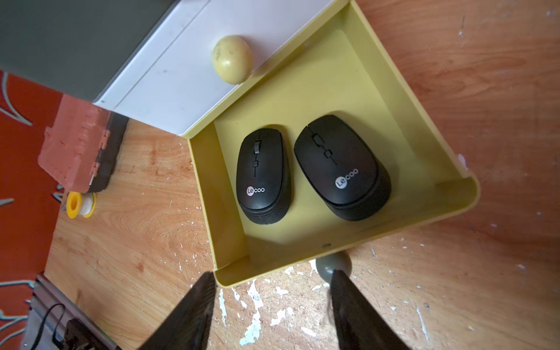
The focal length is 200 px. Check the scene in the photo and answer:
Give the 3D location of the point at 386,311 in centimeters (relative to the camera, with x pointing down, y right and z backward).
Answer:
(11.1, 9.5, -16.6)

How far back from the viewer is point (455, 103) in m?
0.17

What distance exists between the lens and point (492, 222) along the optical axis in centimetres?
14.6

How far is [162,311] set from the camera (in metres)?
0.28

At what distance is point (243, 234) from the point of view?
230 millimetres

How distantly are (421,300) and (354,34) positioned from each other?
223 mm

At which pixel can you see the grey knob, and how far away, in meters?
(332, 263), 0.155 meters

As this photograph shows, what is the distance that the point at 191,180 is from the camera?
295mm

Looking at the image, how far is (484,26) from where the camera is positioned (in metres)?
0.17

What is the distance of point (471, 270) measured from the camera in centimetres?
14.7

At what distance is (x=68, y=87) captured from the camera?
0.13 m

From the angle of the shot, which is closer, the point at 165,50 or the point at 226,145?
the point at 165,50

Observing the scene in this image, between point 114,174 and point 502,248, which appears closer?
point 502,248

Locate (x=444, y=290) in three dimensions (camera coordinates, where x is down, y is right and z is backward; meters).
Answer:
(0.086, 0.132, -0.152)

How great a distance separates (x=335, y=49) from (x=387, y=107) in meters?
0.09

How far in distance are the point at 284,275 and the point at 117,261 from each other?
1.059 ft

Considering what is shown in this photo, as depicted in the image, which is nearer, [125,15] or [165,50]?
[125,15]

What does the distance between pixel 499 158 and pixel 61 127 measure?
0.68 metres
